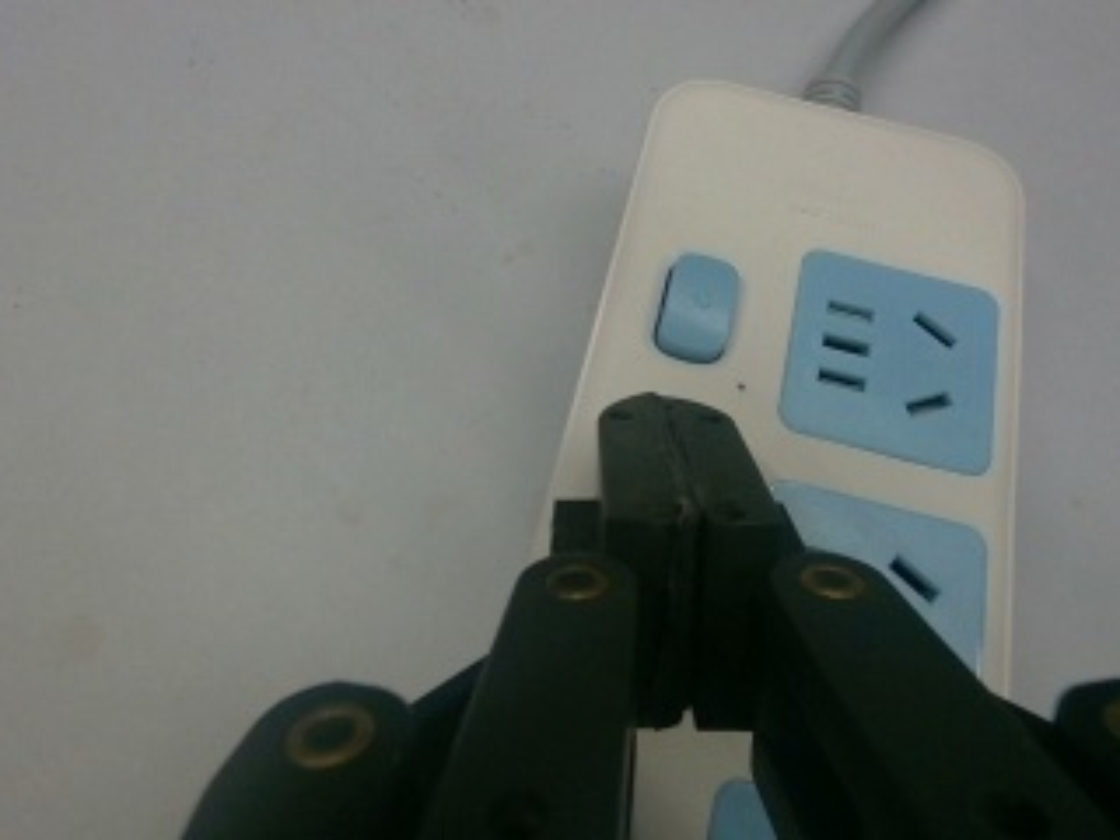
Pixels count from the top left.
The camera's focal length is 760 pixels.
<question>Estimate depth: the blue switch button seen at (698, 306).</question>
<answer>~4.8 in</answer>
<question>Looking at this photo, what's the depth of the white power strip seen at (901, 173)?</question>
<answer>~5.4 in</answer>
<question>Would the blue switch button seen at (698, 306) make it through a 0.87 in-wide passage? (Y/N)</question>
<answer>Y</answer>
